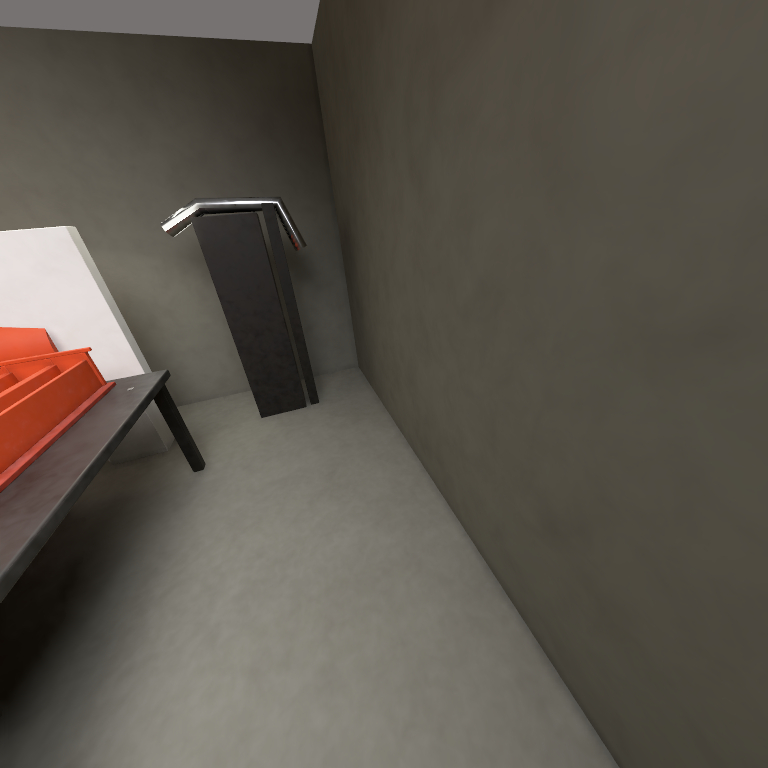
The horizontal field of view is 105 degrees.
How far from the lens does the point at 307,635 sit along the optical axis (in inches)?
45.24

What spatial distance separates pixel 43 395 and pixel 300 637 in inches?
57.72

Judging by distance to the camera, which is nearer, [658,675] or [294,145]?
[658,675]

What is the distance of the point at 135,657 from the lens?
1137mm

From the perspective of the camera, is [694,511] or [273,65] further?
[273,65]

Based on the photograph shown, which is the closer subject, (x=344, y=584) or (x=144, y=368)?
(x=344, y=584)

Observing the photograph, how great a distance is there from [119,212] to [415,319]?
2440 millimetres

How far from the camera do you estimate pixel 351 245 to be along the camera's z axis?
235.4cm

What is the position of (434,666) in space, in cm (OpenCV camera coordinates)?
(18.0, 100.9, 103.6)

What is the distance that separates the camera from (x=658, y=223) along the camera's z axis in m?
0.457

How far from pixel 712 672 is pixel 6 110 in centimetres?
391.6

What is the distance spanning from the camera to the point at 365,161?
161.7 cm

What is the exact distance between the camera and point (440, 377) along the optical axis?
1338 millimetres

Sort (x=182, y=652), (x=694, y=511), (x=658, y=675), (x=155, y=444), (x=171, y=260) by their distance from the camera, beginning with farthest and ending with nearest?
(x=171, y=260)
(x=155, y=444)
(x=182, y=652)
(x=658, y=675)
(x=694, y=511)

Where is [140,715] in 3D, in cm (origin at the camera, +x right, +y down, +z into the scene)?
(-83.5, 113.6, 99.3)

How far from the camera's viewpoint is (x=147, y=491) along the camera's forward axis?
1.913 metres

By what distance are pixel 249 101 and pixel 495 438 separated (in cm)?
288.0

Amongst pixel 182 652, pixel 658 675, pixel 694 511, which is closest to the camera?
pixel 694 511

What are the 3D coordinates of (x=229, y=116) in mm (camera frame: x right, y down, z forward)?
(-1136, -1967, 2132)

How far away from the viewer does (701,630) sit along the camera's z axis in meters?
0.533

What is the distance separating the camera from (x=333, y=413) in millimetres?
2533

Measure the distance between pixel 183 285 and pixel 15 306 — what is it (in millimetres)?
989

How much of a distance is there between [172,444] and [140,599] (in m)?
1.283
